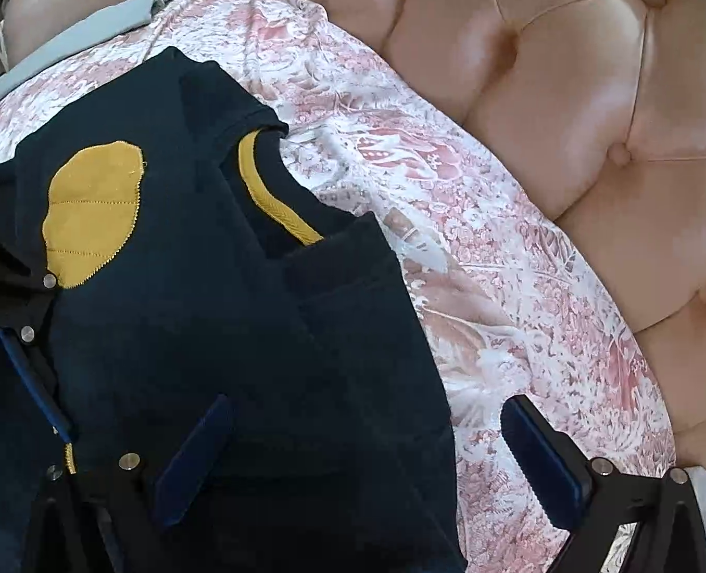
Q1. distance from camera to the point at (217, 72)?
A1. 189 millimeters

Q2. Less than 130 millimeters from the camera: is that where the point at (401, 245) is? (yes/no)
A2. no

Q3. Ranking the point at (554, 451) and the point at (403, 173) by distance from the camera, which comes out farther?
A3. the point at (403, 173)

Q4. Tell me the distance from the camera to the point at (520, 102).
A4. 195 millimeters

Q5. What depth would a depth sensor at the camera report for the point at (348, 118)?
A5. 216 millimeters

Q6. Estimate, in the real 3D scene, the distance from the point at (554, 451) to the point at (520, 102).
A6. 243 millimeters

